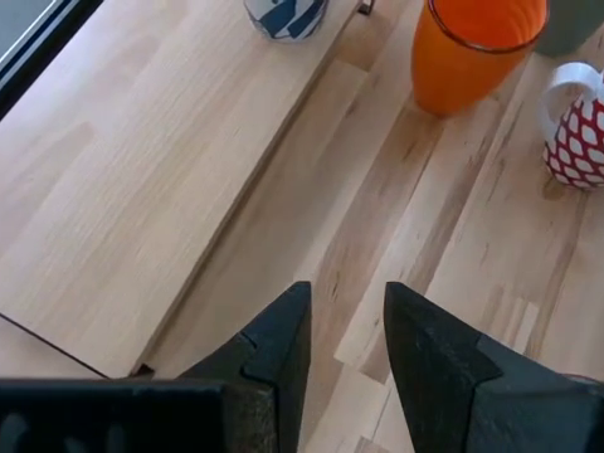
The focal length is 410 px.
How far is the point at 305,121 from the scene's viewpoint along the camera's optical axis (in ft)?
1.232

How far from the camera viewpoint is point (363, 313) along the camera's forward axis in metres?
0.323

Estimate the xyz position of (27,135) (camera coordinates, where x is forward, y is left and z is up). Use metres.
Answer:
(0.321, 0.213, 0.071)

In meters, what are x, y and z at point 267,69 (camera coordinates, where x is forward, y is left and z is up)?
(0.338, 0.028, 0.129)

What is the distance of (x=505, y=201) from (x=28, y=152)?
0.390 m

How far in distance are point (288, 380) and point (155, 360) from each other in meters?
0.285

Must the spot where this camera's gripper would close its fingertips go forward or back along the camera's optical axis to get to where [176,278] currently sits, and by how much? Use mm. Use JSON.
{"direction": "forward", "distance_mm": 180}

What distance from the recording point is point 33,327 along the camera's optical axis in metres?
0.278

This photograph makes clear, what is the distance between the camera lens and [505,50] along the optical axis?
10.68 inches

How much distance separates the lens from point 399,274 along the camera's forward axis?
332 mm

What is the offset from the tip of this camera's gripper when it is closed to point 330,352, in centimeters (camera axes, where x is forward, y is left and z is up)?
(20.6, -0.8, -7.8)

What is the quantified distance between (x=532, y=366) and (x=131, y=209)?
29.2 cm

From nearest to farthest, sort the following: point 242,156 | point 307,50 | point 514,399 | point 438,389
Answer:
point 514,399 < point 438,389 < point 242,156 < point 307,50

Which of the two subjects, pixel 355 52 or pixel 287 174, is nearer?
pixel 287 174

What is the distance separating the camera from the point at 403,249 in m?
0.339

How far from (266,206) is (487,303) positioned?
0.200 metres

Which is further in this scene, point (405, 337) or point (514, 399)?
point (405, 337)

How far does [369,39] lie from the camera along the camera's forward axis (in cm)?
40.2

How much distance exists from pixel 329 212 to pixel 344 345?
0.111 m

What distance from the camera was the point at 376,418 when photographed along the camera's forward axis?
300 millimetres

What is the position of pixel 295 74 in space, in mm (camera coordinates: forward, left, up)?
(337, 6, 125)

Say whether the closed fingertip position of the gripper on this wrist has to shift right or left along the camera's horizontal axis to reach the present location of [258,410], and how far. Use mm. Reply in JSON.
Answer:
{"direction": "left", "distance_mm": 19}

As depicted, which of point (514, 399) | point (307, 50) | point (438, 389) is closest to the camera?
point (514, 399)

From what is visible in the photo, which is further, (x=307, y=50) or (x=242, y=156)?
(x=307, y=50)

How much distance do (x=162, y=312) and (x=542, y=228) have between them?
0.315 meters

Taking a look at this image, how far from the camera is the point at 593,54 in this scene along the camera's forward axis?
0.395 metres

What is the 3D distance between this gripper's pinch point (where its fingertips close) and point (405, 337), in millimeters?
25
